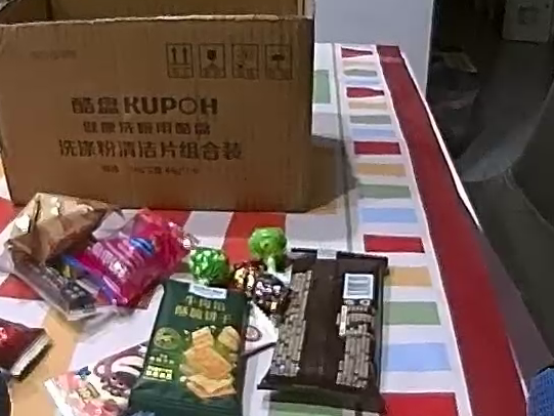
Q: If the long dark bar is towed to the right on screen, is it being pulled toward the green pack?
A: no
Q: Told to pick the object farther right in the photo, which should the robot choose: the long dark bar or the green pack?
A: the long dark bar
